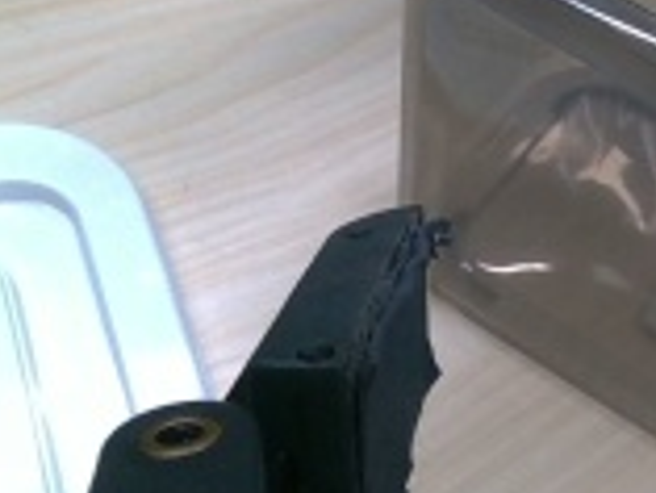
In this image, the depth of the point at (x=603, y=248) is roughly 19.5 cm.
In this image, the depth of the point at (x=85, y=240) is roughly 25.8 cm.
In this image, the depth of the point at (x=603, y=18) is roughly 13.9 cm.
